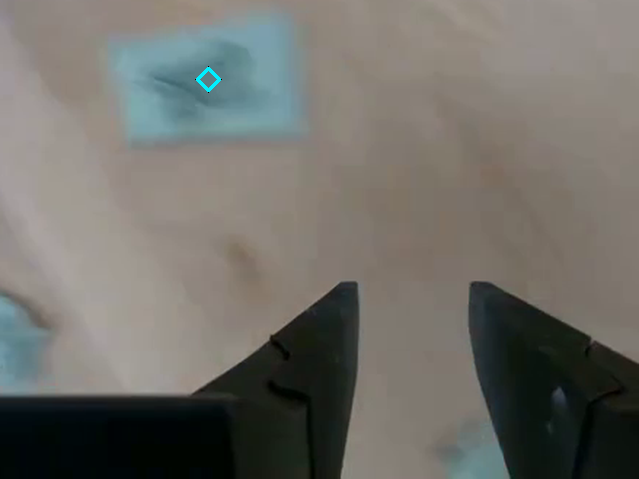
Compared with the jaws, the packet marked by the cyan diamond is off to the left.
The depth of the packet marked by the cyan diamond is 15 cm.
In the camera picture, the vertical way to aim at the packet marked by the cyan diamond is up.
